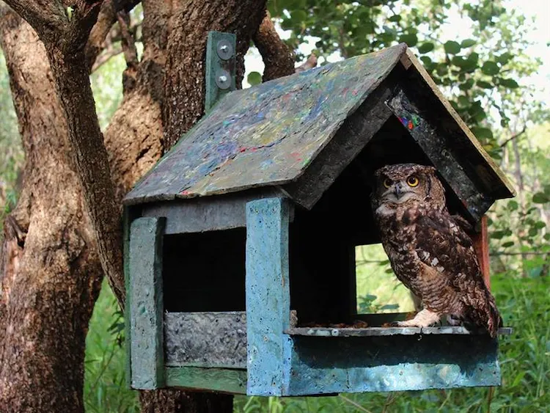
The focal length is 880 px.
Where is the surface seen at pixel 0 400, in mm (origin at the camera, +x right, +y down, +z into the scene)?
(-1113, 785, 3570)

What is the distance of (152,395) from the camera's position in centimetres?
337

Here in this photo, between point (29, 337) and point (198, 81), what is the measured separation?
1.24 metres

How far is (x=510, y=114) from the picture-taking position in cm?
717

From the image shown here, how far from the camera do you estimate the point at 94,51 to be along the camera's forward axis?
14.3 feet

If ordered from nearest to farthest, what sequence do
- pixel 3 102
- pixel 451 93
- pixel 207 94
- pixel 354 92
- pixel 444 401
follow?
pixel 354 92 → pixel 207 94 → pixel 444 401 → pixel 451 93 → pixel 3 102

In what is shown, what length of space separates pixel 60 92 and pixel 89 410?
2665mm

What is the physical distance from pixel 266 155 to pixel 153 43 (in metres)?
1.56

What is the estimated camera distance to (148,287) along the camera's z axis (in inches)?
114

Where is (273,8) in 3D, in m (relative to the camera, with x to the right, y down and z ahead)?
(-0.01, -1.04, 4.64)

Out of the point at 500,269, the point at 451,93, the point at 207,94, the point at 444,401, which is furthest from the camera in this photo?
the point at 500,269

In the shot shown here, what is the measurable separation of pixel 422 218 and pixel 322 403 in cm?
253

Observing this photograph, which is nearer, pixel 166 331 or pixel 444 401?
pixel 166 331

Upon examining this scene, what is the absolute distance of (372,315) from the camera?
3553 millimetres

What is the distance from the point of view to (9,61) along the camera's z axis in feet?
13.4

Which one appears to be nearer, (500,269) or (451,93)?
(451,93)

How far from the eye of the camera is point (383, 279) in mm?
7504

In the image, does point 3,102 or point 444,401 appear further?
point 3,102

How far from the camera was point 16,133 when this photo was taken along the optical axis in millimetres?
10586

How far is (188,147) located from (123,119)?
829 mm

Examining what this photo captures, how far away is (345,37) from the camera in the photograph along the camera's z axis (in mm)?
5500

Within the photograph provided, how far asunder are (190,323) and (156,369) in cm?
19

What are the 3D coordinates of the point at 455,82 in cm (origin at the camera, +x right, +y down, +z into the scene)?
(103, -71, 502)
